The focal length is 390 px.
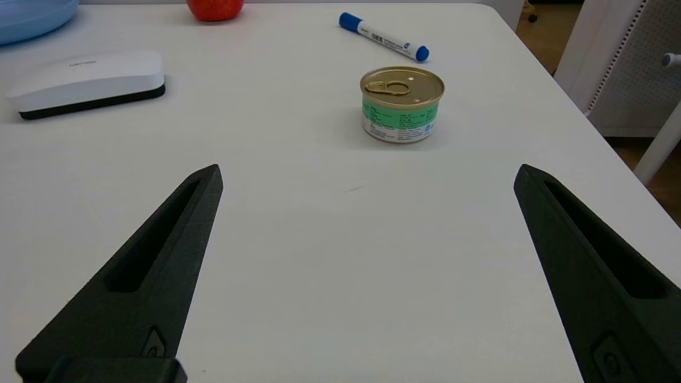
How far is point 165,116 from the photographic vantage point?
1.239 ft

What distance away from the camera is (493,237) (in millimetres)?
286

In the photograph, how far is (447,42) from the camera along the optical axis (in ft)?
1.778

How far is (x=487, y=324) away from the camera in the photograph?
233mm

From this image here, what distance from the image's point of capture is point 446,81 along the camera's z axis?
455 millimetres

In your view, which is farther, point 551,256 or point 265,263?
point 265,263

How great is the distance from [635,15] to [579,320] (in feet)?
4.925

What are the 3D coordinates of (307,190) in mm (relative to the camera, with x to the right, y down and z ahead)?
(-27, -1, 310)

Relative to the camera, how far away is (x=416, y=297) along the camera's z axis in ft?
0.804

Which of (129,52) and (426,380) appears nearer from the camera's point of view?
(426,380)

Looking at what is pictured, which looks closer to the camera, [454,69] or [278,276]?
[278,276]

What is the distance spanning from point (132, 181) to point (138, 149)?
46 mm

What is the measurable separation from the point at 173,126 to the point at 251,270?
19.8 cm

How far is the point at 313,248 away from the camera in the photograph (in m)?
0.269

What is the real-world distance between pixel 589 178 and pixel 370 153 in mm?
193

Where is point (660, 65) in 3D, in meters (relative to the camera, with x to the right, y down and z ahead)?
(1.054, -0.417, 1.329)

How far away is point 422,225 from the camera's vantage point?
29.0 cm

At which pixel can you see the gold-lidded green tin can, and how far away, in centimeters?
(402, 103), 33.9 centimeters
